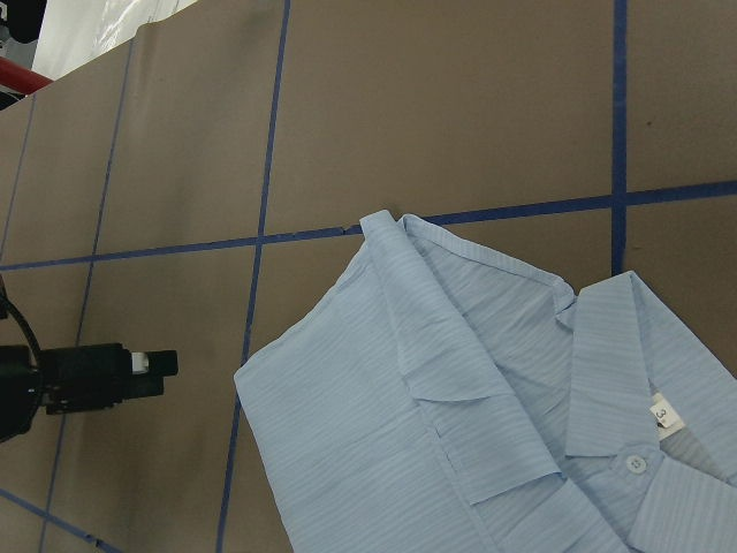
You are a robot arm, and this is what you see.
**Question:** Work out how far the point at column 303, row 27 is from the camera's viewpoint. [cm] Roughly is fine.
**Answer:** 66

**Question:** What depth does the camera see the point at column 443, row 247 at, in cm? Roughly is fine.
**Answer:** 48

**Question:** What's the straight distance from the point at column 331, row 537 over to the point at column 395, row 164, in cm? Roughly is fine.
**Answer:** 36

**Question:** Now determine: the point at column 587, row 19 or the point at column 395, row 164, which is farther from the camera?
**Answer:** point at column 395, row 164

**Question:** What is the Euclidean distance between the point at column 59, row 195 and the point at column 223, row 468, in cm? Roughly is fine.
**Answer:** 68

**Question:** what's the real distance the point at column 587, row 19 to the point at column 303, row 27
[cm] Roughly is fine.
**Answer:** 35

